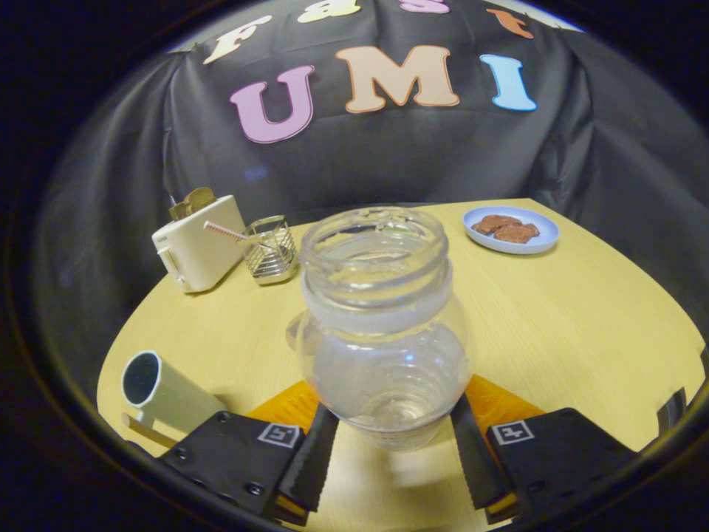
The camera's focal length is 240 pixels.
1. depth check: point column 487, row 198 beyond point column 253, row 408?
yes
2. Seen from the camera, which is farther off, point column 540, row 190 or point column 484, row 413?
point column 540, row 190
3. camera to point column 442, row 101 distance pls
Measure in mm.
516 millimetres
